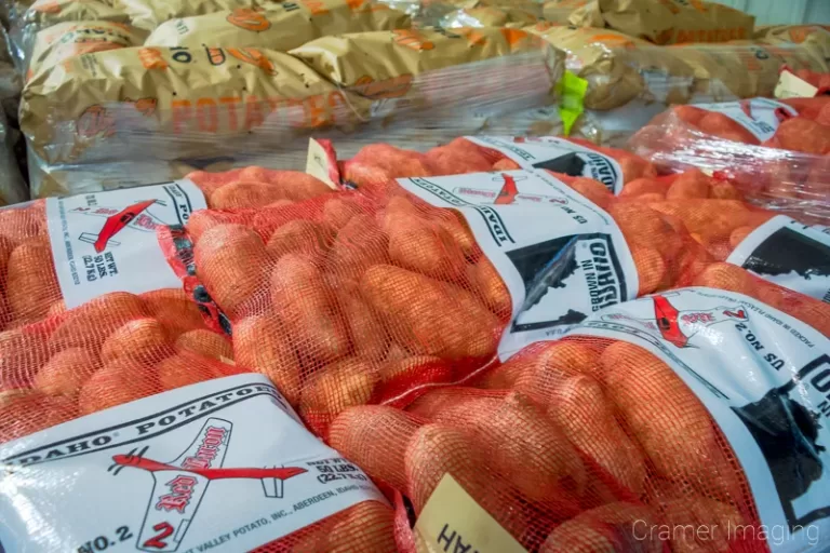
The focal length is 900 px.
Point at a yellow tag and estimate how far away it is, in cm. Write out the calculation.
Position in the image: (571, 99)
Opposite edges: (566, 135), (573, 73)
Size in the image = √((573 - 566)² + (135 - 73)²) = 62 px
Real size ≈ 14.1 cm
Distance from the camera = focal length · real size / size in the image = 900 · 14.1 / 62 = 204.7 cm
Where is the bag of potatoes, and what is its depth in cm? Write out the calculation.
Position in the image: (176, 105)
Opposite edges: (21, 111), (364, 102)
Size in the image = √((364 - 21)² + (111 - 102)²) = 343 px
Real size ≈ 64.4 cm
Distance from the camera = focal length · real size / size in the image = 900 · 64.4 / 343 = 169.0 cm
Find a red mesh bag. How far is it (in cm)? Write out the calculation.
Position in the image: (377, 288)
Opposite edges: (196, 297), (706, 258)
Size in the image = √((706 - 196)² + (297 - 258)²) = 511 px
Real size ≈ 63.2 cm
Distance from the camera = focal length · real size / size in the image = 900 · 63.2 / 511 = 111.3 cm
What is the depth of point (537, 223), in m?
1.196
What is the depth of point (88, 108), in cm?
160.8
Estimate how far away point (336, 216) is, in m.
1.222
